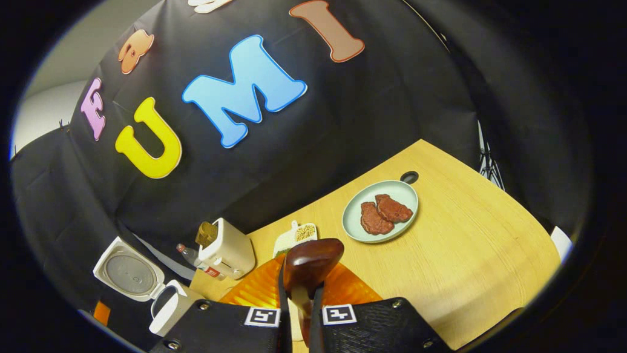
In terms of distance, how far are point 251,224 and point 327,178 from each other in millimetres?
373

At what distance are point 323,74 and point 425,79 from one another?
0.356 metres

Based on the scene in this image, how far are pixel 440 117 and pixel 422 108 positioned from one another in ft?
0.266

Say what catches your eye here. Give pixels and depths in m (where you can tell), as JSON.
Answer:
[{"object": "table", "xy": [472, 253]}, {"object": "toaster", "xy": [225, 246], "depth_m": 0.493}, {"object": "rice dish", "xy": [298, 235], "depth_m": 0.560}]

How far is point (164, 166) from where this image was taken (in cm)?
60.2

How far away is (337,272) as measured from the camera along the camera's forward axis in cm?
10.9

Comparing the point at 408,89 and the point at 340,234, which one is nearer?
the point at 340,234

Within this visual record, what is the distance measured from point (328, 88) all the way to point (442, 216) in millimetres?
502

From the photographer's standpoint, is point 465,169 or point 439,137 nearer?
point 465,169

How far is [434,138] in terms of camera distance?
61.7 cm

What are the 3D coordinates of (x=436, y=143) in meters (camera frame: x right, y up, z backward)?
(0.471, 0.136, -0.624)

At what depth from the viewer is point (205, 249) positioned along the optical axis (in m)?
0.488

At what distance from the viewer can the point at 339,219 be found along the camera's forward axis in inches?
20.90

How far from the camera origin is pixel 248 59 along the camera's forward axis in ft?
1.573

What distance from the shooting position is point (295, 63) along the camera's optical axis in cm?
49.9

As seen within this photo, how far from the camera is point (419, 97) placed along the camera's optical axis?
0.549m

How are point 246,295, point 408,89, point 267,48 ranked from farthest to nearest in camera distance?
point 408,89 > point 267,48 > point 246,295

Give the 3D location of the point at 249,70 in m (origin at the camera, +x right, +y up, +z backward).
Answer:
(-0.192, 0.374, -0.497)
